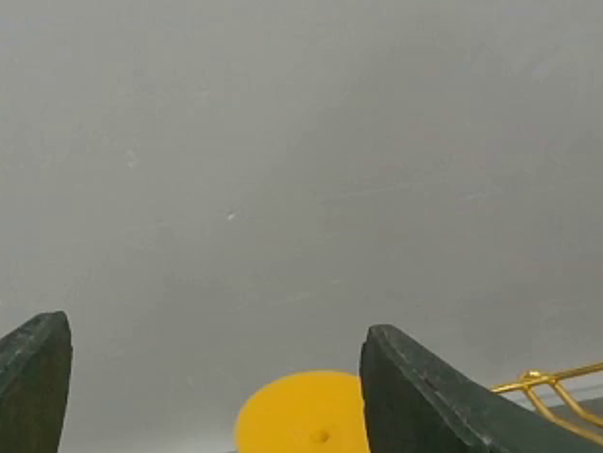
Q1. Quick one: depth of pixel (344,283)?
A) 64 cm
B) 113 cm
C) 20 cm
D) 36 cm
A1. A) 64 cm

Q2. Relative to pixel (158,70), how far back does pixel (529,352) sit?
A) 8 cm
B) 31 cm
C) 20 cm
D) 12 cm
A2. C) 20 cm

Q3. Distance of pixel (79,275) from camera < 80 cm?
A) No
B) Yes
A3. B) Yes

Q4. Determine whether pixel (506,340) is positioned at a distance of less than 30 cm from the camera.
A) No
B) Yes
A4. A) No

Q5. How far does pixel (529,352) sit from pixel (93,382)?
A) 64 cm
B) 104 cm
C) 40 cm
D) 25 cm
A5. C) 40 cm

Q6. Give me the depth of pixel (93,382).
A) 63 cm
B) 106 cm
A6. A) 63 cm

Q7. If I'm looking through this camera, how far away is pixel (404,121)?
A) 27 cm
B) 58 cm
C) 13 cm
D) 6 cm
A7. B) 58 cm

Q8. Taking depth into account, what's the distance between pixel (506,340) and pixel (79,275)?
A) 136 cm
B) 39 cm
C) 89 cm
D) 59 cm
A8. B) 39 cm

